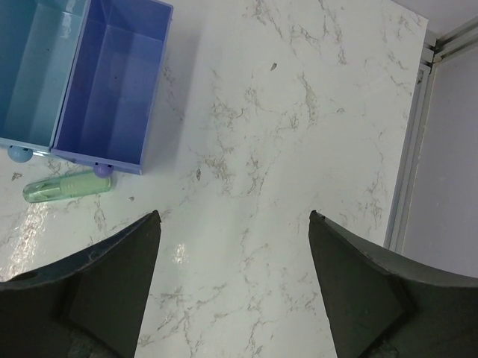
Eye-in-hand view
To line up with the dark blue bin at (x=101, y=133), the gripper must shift left.
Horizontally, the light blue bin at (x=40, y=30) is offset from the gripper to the left.
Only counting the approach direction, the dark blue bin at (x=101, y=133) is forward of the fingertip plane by 0.17 metres.
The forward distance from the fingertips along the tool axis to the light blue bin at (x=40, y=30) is 0.25 metres.
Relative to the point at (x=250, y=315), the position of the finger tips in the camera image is higher.
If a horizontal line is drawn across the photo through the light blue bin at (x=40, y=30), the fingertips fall below it.
